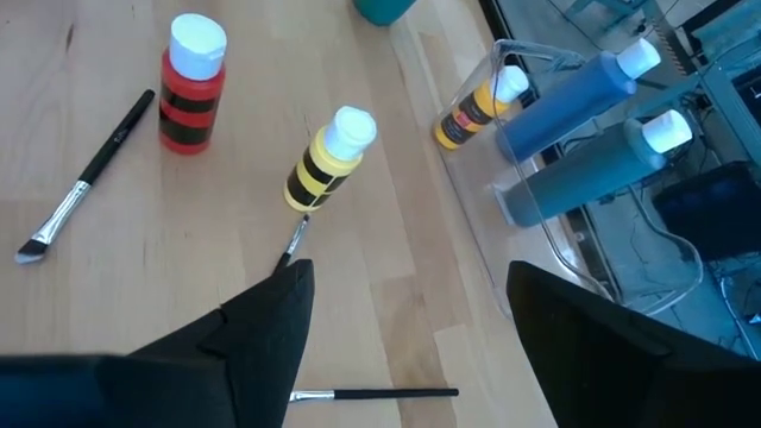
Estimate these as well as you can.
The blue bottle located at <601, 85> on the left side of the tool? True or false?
false
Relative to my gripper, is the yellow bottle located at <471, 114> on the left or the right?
right
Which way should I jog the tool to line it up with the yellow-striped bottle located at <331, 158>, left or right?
left
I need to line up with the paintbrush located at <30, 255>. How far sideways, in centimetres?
left: 19.7 cm
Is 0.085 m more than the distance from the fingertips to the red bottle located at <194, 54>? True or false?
false
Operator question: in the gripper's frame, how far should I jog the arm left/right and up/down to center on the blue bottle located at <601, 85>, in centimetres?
right: 19.3 cm and up: 4.0 cm
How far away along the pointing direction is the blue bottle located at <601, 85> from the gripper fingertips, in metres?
0.275 m
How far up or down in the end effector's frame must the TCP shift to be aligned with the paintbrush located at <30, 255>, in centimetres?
down: 3.9 cm
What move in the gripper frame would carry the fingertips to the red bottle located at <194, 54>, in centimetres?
left: 10.6 cm, up: 6.2 cm and forward: 11.8 cm
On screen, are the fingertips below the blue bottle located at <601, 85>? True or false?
true
